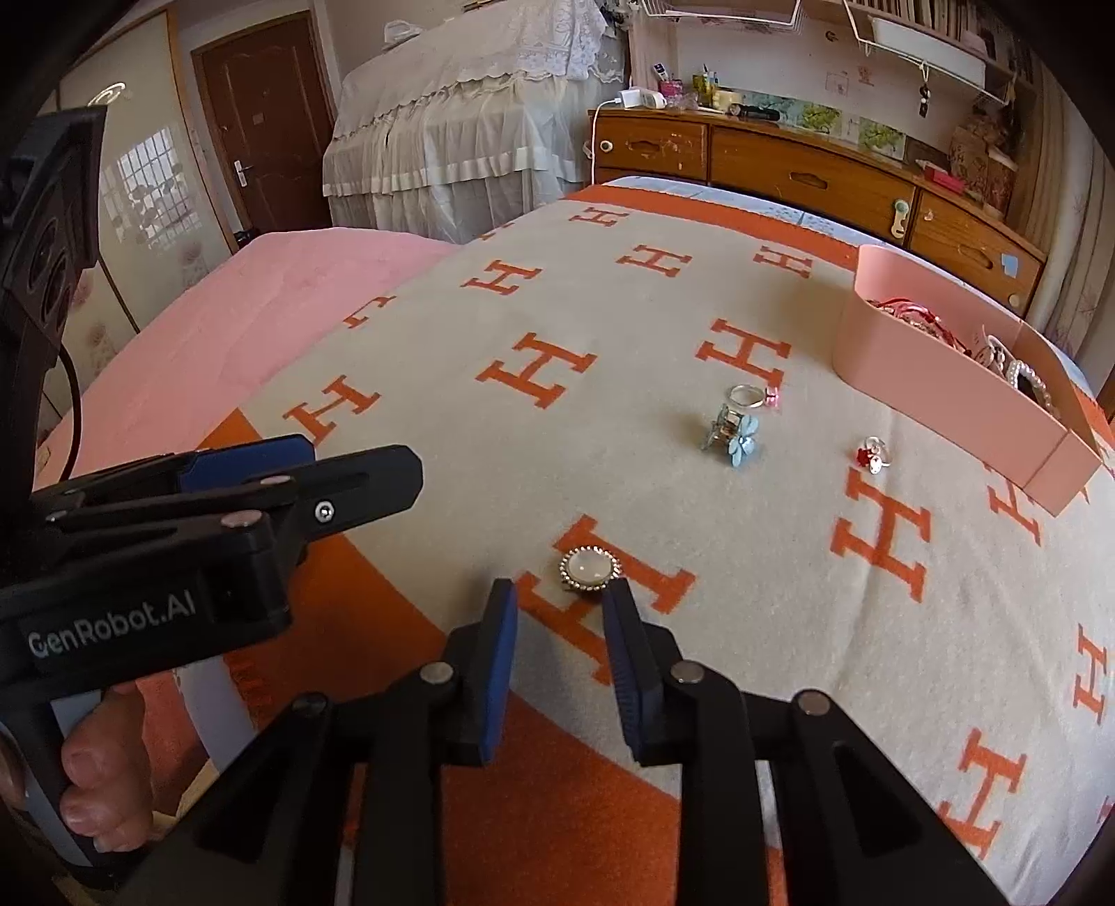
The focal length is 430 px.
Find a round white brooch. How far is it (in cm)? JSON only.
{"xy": [589, 569], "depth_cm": 13.4}
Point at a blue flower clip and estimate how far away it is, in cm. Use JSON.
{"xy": [734, 433], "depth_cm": 15.0}
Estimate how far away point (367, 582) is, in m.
0.141
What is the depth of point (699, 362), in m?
0.195
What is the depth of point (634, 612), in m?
0.100
